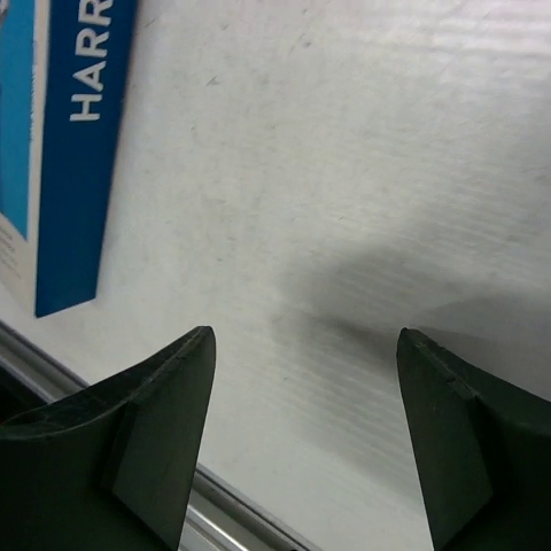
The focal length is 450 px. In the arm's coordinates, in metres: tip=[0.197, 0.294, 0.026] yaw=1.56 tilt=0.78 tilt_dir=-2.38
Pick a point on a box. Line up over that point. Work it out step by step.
Box: at (35, 69)
Spot straight below the gripper: (333, 307)
Offset right in the picture ≈ -0.112 m
Offset up in the picture ≈ 0.084 m
Picture right, in the arm's axes = (cos(yaw), sin(yaw)) = (cos(1.56), sin(1.56)) = (0.011, 1.000)
Picture up, in the arm's axes = (-sin(yaw), cos(yaw)) = (-1.000, 0.011)
Move = offset right · picture right + offset up · picture up = -0.112 · (0.011, 1.000) + 0.084 · (-1.000, 0.011) = (-0.085, -0.111) m
New position = tip + move = (0.197, 0.294) + (-0.085, -0.111) = (0.112, 0.183) m
Distance to move = √((-0.085)² + (-0.111)²) = 0.140 m
Lined up before moving (within 0.02 m)? 0.140 ≥ 0.02, so no
